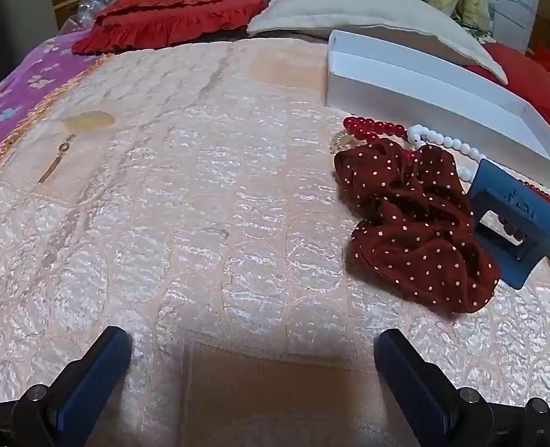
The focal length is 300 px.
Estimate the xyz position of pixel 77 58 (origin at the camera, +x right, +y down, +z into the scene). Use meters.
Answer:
(-0.350, -0.317, 0.392)

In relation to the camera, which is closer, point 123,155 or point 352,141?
point 123,155

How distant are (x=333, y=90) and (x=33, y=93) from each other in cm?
42.0

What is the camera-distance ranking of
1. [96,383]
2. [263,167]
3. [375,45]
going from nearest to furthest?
[96,383]
[263,167]
[375,45]

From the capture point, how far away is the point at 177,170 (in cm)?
17.0

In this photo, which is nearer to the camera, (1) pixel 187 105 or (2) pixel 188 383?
(2) pixel 188 383

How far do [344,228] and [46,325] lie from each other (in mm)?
153

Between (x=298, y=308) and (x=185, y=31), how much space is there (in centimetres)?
41.2

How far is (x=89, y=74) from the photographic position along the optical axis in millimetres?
314

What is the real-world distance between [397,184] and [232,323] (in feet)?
0.32

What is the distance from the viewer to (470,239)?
110 mm

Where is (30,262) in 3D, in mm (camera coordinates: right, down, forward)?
(-132, 18, 119)

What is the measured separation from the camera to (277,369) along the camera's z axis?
100mm

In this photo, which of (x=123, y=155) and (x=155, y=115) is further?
(x=155, y=115)

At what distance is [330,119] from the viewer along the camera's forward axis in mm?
221

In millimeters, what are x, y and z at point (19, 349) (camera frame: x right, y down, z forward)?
(-116, 55, 88)

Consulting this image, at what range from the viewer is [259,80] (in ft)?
0.87

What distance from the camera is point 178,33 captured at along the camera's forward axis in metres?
0.35

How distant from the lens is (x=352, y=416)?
3.52 inches

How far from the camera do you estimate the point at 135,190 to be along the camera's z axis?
157 millimetres

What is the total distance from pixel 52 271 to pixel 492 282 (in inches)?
8.21

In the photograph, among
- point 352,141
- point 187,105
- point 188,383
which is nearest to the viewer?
point 188,383
